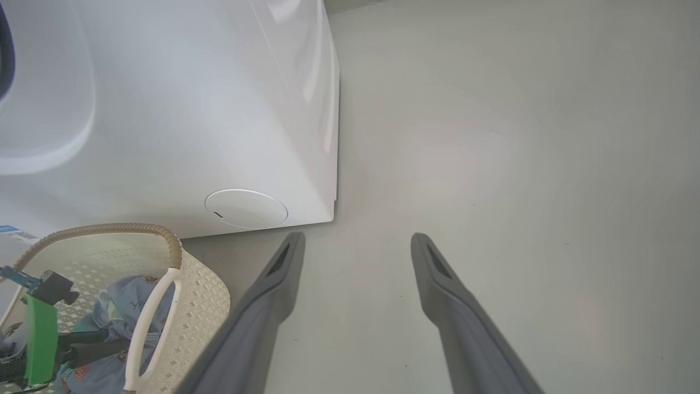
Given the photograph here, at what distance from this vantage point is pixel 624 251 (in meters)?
0.30

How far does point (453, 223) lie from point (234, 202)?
29.7 cm

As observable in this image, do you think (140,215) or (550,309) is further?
(140,215)

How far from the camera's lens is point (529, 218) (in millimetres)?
346

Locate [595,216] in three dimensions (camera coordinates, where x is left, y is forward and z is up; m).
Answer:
(-0.301, 0.321, -0.027)

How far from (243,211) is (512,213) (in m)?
0.36

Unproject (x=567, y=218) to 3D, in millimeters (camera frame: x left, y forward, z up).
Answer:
(-273, 331, -29)

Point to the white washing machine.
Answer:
[164,109]

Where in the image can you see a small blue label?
[17,234]

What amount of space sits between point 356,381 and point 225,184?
0.29m

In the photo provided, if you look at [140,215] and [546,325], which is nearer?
[546,325]

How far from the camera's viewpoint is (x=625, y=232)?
11.99 inches

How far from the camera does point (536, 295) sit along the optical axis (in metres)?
0.31

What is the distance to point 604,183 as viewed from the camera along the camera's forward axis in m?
0.33

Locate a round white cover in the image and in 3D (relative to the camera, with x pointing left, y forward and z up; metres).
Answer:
[246, 208], at (0.142, 0.361, -0.017)

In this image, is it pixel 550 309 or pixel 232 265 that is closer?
pixel 550 309

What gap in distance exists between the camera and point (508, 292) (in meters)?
0.32

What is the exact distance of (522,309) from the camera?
311 mm

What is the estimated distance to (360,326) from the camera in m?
0.35

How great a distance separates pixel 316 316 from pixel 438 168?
0.920 feet

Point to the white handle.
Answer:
(147, 323)
